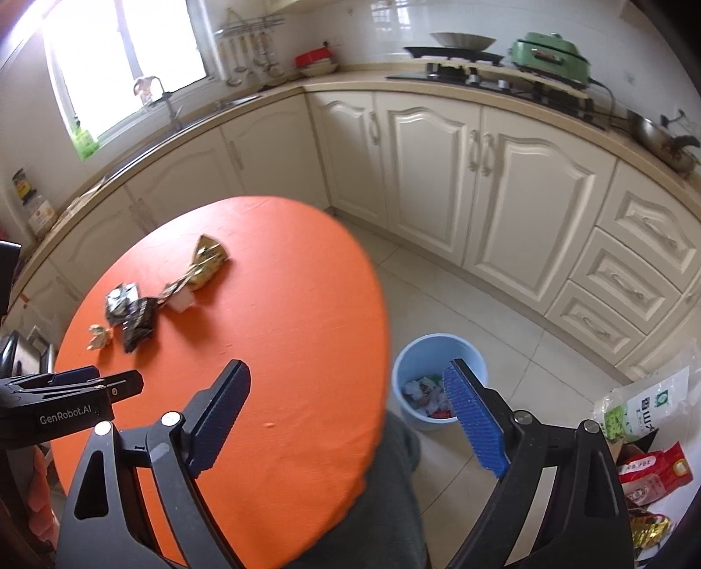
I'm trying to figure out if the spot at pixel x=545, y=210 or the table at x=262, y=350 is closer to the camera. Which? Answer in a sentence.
In the comparison between the spot at pixel x=545, y=210 and the table at x=262, y=350, the closer to the camera is the table at x=262, y=350.
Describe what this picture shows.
A kitchen with cream cabinets and a counter along the walls, an orange table with crumpled wrappers on it, a light blue bin on the tiled floor, and black gripper jaws in the foreground.
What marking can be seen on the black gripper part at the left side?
It has the text "GenRobot.AI" printed on it in light letters.
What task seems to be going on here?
Clearing trash off the table
